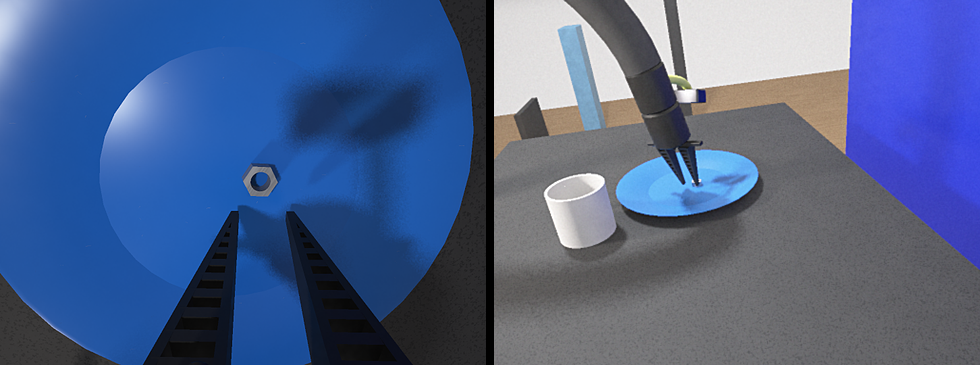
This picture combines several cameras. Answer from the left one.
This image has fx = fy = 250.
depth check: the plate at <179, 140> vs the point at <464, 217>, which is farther The point at <464, 217> lies farther out.
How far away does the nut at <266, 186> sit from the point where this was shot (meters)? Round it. 0.14 meters or so.
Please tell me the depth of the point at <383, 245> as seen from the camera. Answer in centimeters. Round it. 15 centimeters, roughly.
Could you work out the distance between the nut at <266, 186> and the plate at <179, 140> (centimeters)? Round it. Best guess: 5 centimeters.
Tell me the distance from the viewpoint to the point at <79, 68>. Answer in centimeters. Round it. The camera is 11 centimeters from the point at <79, 68>.
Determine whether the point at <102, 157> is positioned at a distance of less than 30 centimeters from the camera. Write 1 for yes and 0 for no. 1
